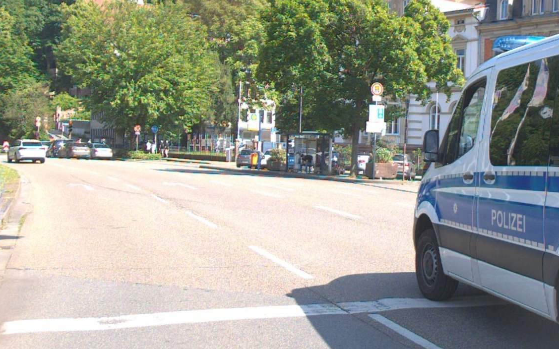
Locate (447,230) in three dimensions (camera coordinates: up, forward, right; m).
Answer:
(-0.51, 7.60, 1.60)

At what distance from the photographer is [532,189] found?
5.77 metres

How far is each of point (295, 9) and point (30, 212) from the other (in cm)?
2369

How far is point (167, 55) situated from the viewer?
256ft

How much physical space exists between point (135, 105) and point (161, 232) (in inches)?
2363

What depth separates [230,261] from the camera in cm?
1079

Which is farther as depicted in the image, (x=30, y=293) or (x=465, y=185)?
(x=30, y=293)

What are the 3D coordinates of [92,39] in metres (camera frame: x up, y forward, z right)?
(12.18, 77.15, -17.64)

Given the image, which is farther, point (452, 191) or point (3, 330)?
point (452, 191)

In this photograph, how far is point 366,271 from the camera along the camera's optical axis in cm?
995

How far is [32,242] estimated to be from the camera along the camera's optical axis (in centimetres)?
1269

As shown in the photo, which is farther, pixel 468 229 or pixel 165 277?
pixel 165 277

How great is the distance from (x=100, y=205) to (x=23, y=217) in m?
3.24

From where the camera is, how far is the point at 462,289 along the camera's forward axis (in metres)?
7.77

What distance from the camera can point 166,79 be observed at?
252ft

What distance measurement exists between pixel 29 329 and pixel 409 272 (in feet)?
15.4

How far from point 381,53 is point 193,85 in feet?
127

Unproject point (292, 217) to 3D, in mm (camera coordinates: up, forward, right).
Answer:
(-877, 17049, 281)

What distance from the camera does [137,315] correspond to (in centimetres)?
756

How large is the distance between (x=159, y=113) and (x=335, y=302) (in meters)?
69.9

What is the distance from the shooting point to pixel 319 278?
9370mm

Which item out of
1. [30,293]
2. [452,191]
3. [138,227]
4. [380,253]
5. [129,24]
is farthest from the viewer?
[129,24]

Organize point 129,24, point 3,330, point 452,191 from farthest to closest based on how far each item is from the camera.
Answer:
point 129,24
point 452,191
point 3,330
